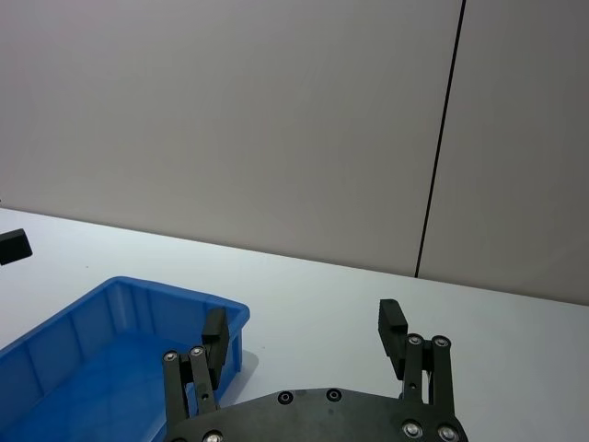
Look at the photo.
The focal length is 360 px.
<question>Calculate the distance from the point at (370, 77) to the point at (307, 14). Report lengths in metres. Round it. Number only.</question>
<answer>0.12</answer>
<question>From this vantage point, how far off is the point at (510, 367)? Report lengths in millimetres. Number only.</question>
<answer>403</answer>
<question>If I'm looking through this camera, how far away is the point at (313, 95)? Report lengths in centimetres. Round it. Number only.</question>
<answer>51</answer>
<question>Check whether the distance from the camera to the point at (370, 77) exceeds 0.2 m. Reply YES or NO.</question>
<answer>YES</answer>
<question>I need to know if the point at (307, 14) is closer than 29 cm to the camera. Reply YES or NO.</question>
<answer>NO</answer>
